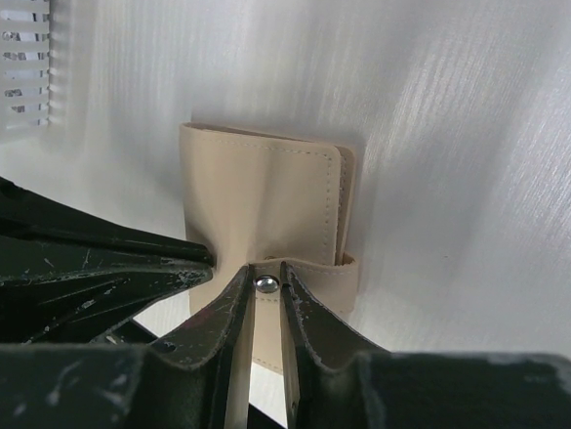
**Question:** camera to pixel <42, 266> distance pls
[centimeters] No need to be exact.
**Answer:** 12

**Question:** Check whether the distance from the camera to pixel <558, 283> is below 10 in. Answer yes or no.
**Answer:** Yes.

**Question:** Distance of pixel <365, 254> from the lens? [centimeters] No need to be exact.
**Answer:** 15

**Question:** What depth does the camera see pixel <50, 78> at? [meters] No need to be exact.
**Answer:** 0.22

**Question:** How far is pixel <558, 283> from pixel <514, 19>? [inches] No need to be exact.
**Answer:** 3

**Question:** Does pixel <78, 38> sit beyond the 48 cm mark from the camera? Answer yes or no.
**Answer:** No.

